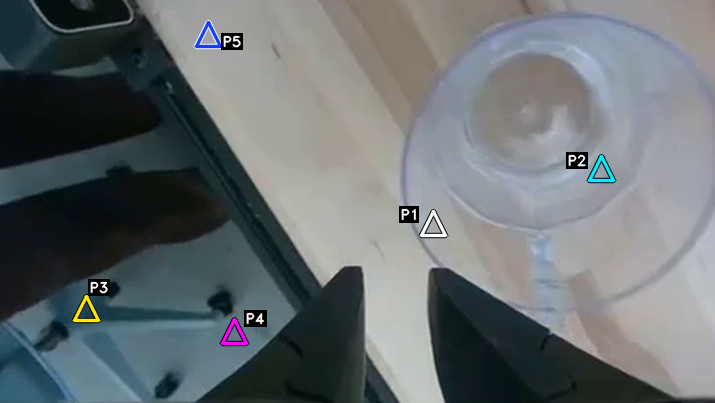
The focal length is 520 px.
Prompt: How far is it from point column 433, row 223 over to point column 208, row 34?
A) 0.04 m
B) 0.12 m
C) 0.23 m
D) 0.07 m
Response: B) 0.12 m

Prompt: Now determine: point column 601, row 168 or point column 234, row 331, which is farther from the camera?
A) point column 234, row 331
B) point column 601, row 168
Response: A) point column 234, row 331

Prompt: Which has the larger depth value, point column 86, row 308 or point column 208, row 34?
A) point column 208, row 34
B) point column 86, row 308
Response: B) point column 86, row 308

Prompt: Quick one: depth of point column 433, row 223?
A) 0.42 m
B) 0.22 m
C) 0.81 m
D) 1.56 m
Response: B) 0.22 m

